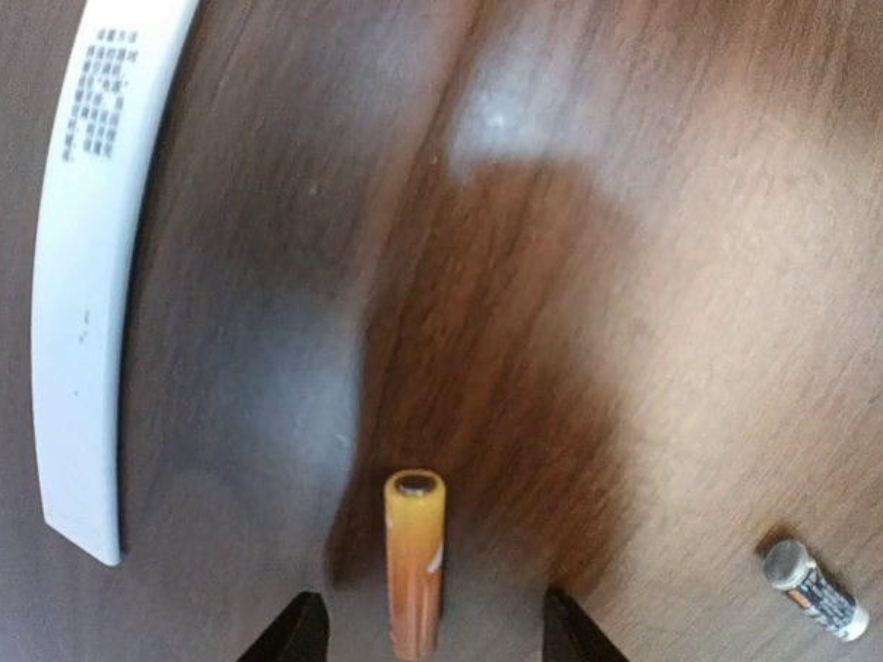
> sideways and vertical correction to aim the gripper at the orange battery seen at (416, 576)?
Shift it 0.3 cm left and 1.6 cm up.
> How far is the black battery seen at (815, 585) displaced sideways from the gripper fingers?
Approximately 7.8 cm right.
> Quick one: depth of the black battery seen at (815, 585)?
Depth: 7.2 cm.
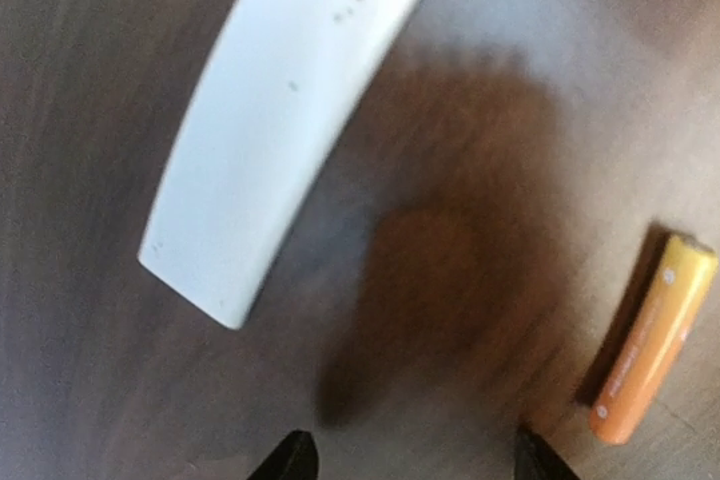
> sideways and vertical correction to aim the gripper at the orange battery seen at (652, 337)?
Shift it 4.3 cm right and 3.8 cm up.
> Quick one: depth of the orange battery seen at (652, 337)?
Depth: 7.2 cm.
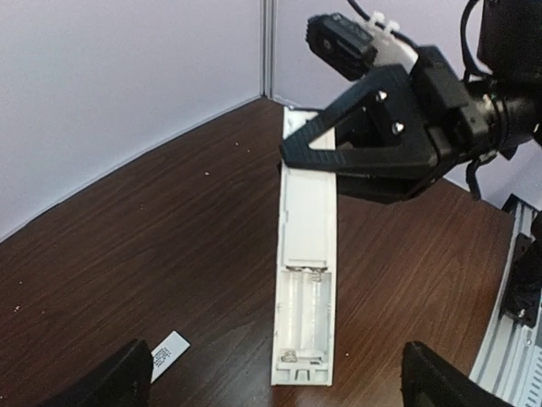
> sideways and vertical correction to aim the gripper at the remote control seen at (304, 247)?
Shift it 1.3 cm right and 0.4 cm up.
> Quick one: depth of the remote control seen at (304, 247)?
Depth: 15.1 cm.
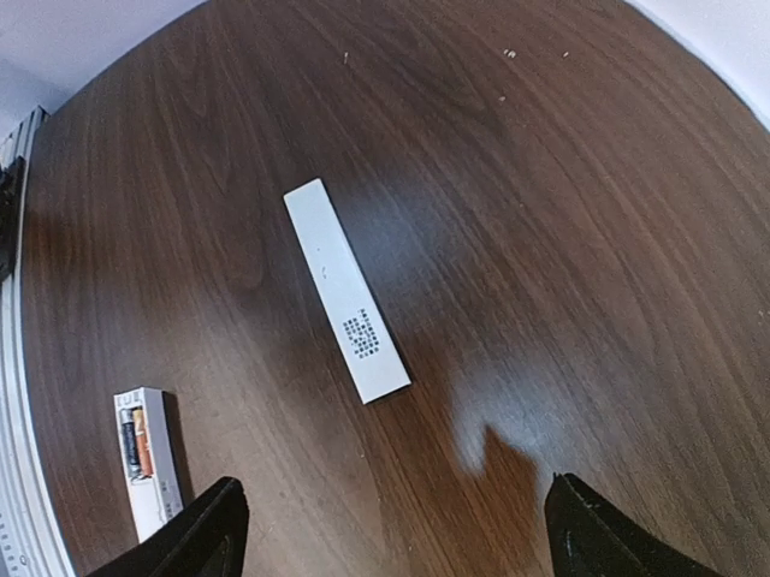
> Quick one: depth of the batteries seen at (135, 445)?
Depth: 21.3 cm.
